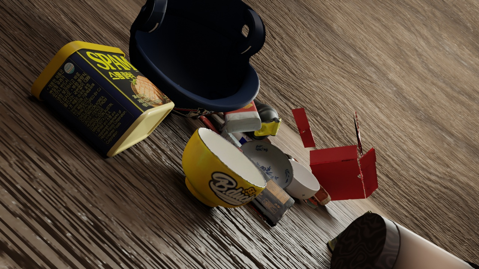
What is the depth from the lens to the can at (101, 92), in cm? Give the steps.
Edge pixels: (55, 54), (150, 133)
Physical span across the view ≈ 14.7 cm
Span in pixels = sqrt((150 - 55)^2 + (133 - 54)^2) = 124 px
Focal length ≈ 340 px
Depth = focal length * physical span / span in pixels = 340 * 14.7 / 124 = 40.3 cm
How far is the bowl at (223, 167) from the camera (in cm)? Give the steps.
Edge pixels: (190, 138), (254, 197)
Physical span across the view ≈ 11.7 cm
Span in pixels = sqrt((254 - 190)^2 + (197 - 138)^2) = 87 px
Depth = focal length * physical span / span in pixels = 340 * 11.7 / 87 = 45.7 cm
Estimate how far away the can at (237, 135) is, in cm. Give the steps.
Edge pixels: (223, 123), (251, 140)
Physical span across the view ≈ 8.3 cm
Span in pixels = sqrt((251 - 223)^2 + (140 - 123)^2) = 33 px
Depth = focal length * physical span / span in pixels = 340 * 8.3 / 33 = 85.5 cm
